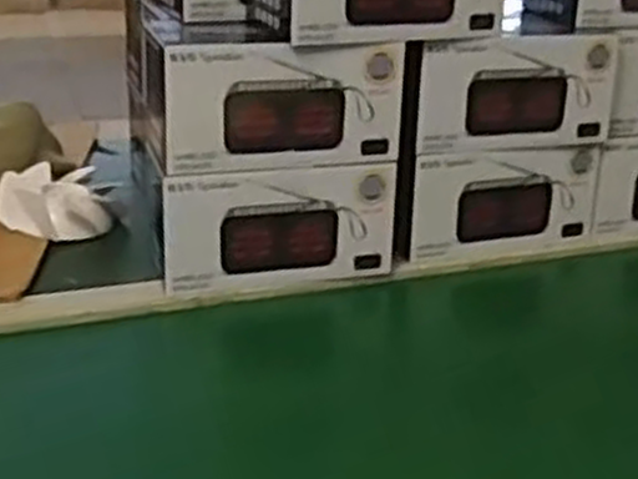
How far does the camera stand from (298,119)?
0.81 metres

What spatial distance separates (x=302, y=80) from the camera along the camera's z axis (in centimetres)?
80.0

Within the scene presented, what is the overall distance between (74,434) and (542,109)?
19.49 inches

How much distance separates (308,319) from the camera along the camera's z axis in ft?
2.93

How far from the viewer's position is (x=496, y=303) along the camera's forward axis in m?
0.97

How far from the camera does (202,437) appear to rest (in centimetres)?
88.7

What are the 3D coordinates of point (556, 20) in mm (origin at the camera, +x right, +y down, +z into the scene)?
(228, -211, 937)

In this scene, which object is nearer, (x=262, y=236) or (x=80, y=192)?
(x=262, y=236)

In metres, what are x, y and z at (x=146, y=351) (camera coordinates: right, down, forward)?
(-0.144, 0.093, 0.859)

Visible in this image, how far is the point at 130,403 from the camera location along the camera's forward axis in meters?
0.86

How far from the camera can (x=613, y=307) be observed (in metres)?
1.06

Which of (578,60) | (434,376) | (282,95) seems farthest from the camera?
(434,376)

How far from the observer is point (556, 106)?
2.948 feet

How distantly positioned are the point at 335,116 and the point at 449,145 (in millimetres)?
117

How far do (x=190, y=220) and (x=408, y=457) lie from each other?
0.35 metres

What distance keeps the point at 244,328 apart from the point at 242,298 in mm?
31

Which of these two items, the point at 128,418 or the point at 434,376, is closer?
the point at 128,418

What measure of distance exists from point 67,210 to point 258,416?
10.12 inches

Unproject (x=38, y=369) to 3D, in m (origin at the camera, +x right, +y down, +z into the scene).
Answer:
(-0.227, 0.105, 0.840)

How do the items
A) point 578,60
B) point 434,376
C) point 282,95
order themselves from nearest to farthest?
point 282,95, point 578,60, point 434,376

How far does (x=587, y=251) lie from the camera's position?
38.71 inches

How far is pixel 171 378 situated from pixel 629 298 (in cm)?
49.9

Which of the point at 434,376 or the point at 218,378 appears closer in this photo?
the point at 218,378
